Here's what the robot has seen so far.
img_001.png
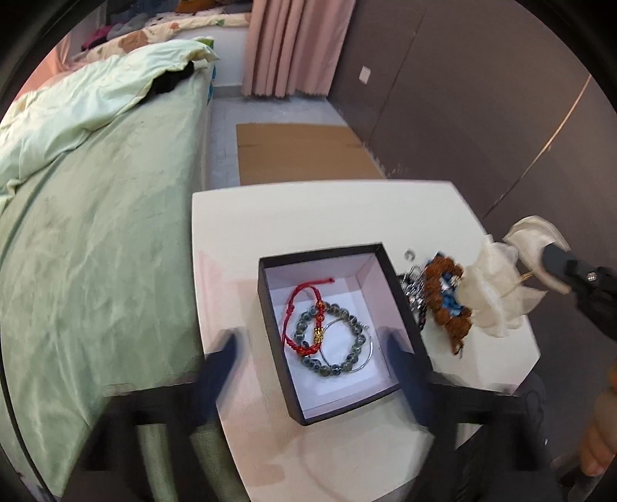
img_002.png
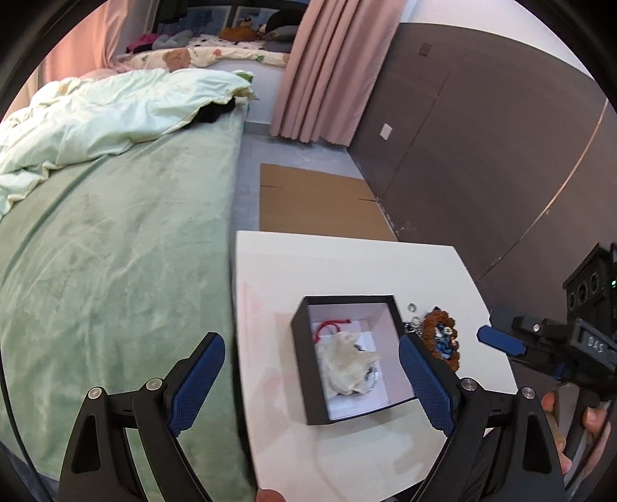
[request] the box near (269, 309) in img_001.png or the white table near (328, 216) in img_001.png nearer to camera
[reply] box
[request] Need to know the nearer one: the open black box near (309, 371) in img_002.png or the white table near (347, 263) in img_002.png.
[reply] open black box
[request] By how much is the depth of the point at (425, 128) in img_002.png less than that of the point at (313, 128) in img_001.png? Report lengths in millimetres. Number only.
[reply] 269
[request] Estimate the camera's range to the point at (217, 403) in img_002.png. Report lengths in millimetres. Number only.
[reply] 186
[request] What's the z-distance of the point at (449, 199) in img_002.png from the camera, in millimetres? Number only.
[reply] 823
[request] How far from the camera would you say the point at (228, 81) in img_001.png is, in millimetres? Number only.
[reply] 1152
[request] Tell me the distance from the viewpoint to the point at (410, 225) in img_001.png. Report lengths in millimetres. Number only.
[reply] 297
